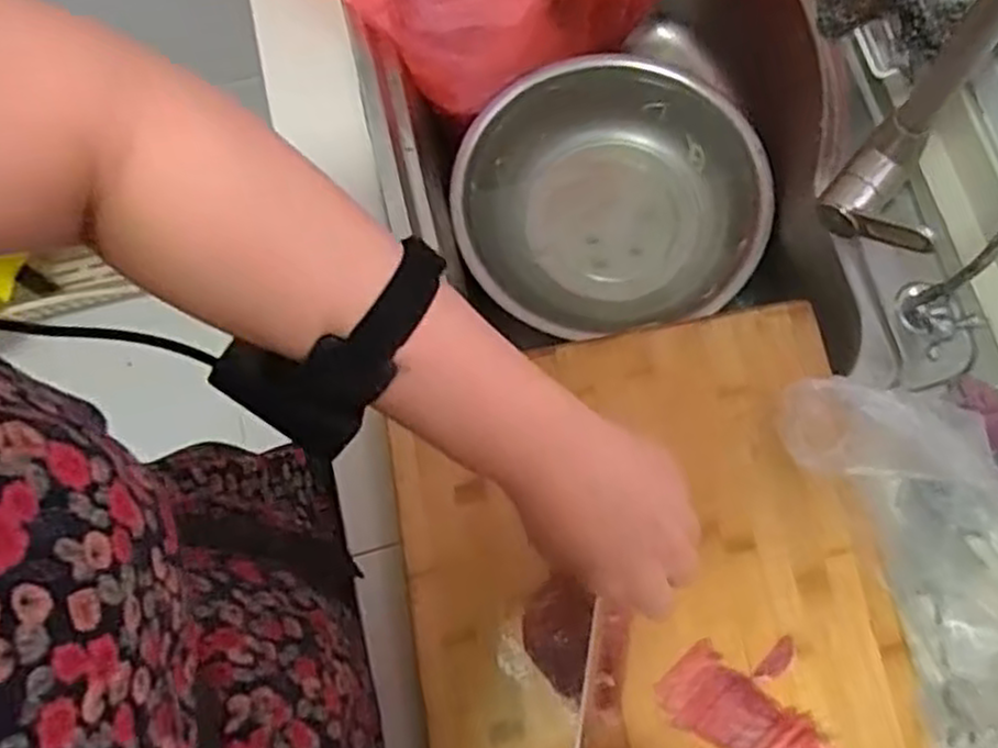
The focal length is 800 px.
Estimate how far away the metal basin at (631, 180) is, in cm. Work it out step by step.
Edges: (448, 200), (776, 202)
True span ≈ 34.4 cm
Span in pixels = √((776 − 448)² + (202 − 200)²) = 328 px
Distance = focal length × true span / span in pixels = 800 × 34.4 / 328 = 83.9 cm
